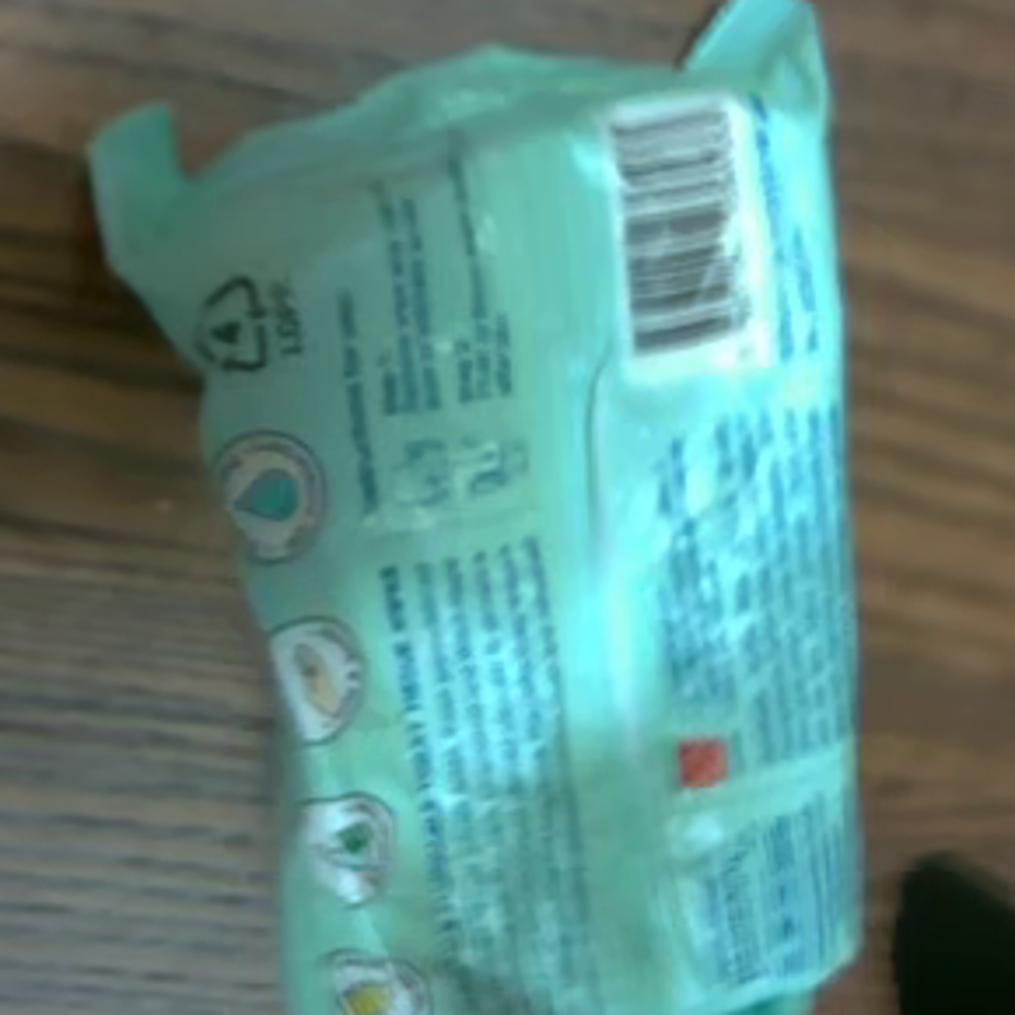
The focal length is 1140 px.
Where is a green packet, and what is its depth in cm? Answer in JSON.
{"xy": [484, 281], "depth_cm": 11.0}
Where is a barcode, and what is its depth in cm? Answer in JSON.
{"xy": [677, 148], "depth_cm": 11.4}
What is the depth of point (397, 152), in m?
0.114
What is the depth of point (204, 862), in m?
0.147
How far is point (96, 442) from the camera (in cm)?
13.4
